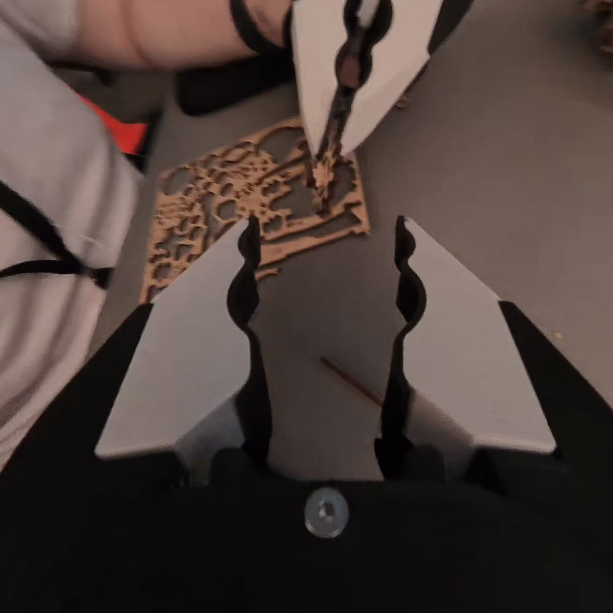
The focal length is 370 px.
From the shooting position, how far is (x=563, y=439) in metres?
0.064

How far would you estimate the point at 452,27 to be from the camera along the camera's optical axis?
5.74 inches

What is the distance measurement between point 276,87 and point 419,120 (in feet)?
0.487

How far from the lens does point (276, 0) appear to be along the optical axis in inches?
9.50

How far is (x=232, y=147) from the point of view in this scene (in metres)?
0.314

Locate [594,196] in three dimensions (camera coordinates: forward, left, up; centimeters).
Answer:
(17.8, -15.0, 5.7)

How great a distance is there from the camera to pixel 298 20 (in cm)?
13.8

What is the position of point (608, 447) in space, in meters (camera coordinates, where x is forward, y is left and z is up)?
(0.063, -0.050, -0.023)

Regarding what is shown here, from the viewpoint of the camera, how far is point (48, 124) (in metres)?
0.280

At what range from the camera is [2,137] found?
253mm

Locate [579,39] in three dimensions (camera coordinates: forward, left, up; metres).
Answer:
(0.207, -0.177, 0.173)

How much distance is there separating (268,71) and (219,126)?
0.220 feet

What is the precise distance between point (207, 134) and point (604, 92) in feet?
1.007

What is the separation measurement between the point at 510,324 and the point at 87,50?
1.373 ft

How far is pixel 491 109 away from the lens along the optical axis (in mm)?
219

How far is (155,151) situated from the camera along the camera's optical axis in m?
0.362
